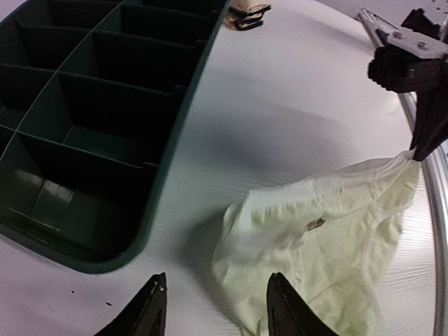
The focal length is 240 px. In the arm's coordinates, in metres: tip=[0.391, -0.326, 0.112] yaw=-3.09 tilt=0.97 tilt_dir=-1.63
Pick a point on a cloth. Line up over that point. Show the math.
Cloth: pixel (327, 231)
Going straight down, the gripper lands at: (196, 286)
Error right in the picture ≈ 0.123 m
Error up in the picture ≈ 0.047 m
Picture right, in the arm's axes = (cos(yaw), sin(yaw)) = (cos(-3.09), sin(-3.09)) = (-0.999, -0.052)
Picture up, in the arm's axes = (-sin(yaw), cos(yaw)) = (0.052, -0.999)
Move = error right × picture right + error up × picture up = 0.123 × (-0.999, -0.052) + 0.047 × (0.052, -0.999) = (-0.120, -0.053) m
New position = tip + move = (0.391, -0.326) + (-0.120, -0.053) = (0.271, -0.379) m
Distance to move = √((-0.120)² + (-0.053)²) = 0.131 m
Lined up already (within 0.02 m)? 0.131 ≥ 0.02, so no
